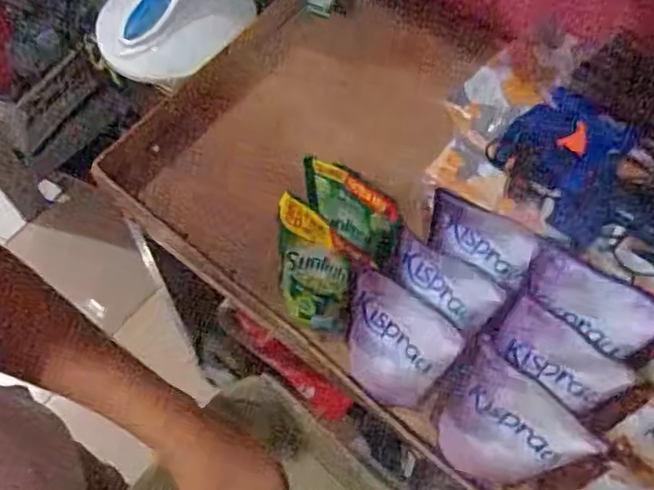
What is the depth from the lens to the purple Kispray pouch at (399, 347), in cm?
56.2
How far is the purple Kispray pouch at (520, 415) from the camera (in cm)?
52.0
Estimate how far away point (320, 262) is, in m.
0.586
